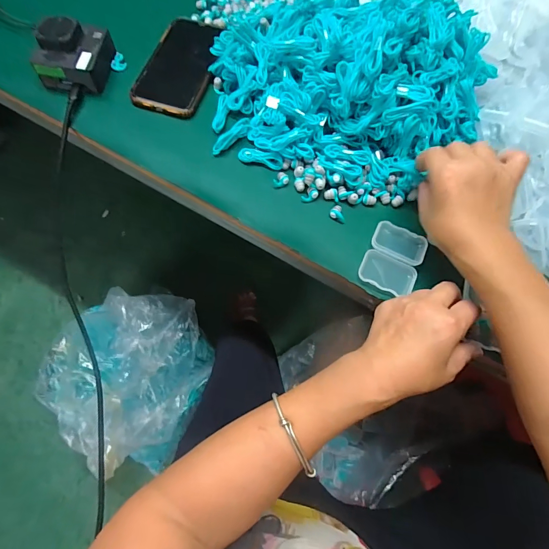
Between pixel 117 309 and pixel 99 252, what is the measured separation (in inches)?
19.94

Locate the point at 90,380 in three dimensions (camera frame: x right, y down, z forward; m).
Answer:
(-0.360, 0.208, 0.685)

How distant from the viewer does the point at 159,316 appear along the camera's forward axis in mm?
696

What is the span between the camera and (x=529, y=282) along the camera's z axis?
27.1 cm

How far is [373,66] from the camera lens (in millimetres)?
341

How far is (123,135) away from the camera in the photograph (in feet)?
1.332

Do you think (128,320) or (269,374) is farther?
(128,320)

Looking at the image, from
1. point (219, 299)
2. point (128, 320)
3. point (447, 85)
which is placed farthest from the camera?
point (219, 299)

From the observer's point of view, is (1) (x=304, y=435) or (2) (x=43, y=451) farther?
(2) (x=43, y=451)

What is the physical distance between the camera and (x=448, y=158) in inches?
12.20

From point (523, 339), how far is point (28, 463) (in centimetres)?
108.5

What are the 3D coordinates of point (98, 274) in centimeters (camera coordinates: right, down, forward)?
(-53.9, 0.1, 107.5)

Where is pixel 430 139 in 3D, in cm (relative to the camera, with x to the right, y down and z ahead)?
(17.0, -14.7, 38.1)

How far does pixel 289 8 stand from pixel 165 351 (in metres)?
0.605

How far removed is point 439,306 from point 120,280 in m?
1.013

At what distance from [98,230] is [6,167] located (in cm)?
47.1

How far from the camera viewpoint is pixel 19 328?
3.235 feet

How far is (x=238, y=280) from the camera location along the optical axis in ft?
3.980

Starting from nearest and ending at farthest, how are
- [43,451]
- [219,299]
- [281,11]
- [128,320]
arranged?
[281,11], [128,320], [43,451], [219,299]

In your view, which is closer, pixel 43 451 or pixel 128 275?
pixel 43 451

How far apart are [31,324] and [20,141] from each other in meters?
0.680

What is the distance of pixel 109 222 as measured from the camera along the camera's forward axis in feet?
3.695

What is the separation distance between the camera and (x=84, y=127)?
15.91 inches
